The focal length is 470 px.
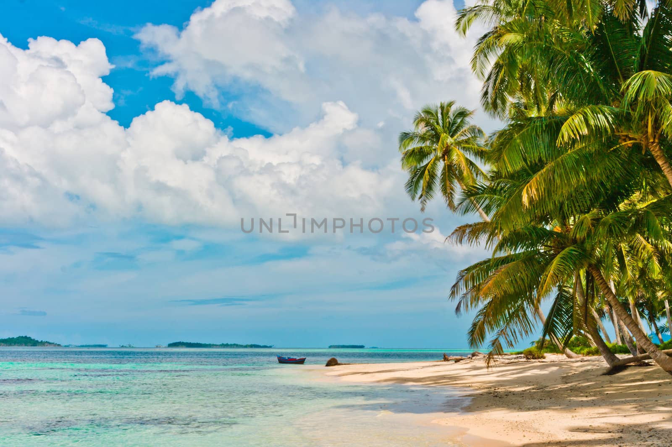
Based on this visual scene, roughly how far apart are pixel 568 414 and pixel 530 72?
887 cm

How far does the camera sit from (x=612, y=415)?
945 cm

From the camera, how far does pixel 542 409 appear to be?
1130cm

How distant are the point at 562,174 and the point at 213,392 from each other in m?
18.6

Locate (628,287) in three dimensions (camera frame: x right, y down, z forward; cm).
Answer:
(1138, 248, 1844)

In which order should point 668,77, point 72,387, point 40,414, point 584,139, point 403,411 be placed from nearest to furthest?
1. point 668,77
2. point 584,139
3. point 403,411
4. point 40,414
5. point 72,387

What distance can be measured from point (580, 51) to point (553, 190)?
344cm

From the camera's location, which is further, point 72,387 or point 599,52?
point 72,387

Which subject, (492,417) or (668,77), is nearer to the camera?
(668,77)

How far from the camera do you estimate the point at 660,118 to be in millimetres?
8727

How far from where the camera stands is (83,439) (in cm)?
1156

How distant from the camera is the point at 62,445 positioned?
1086cm

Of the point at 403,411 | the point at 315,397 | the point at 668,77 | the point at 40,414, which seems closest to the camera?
the point at 668,77

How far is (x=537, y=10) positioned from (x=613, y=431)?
32.5ft

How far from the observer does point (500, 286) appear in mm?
11430

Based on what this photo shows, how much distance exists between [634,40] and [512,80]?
3.64 metres

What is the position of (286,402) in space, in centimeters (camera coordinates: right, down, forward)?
(-183, 659, 1744)

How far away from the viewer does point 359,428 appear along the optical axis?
36.4ft

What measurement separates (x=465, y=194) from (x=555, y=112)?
11.9 ft

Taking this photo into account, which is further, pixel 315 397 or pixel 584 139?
pixel 315 397

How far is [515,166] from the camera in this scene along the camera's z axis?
32.9 feet

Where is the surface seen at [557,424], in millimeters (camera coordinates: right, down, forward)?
(4342, 3951, 9305)

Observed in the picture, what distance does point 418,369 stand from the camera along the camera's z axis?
3219cm
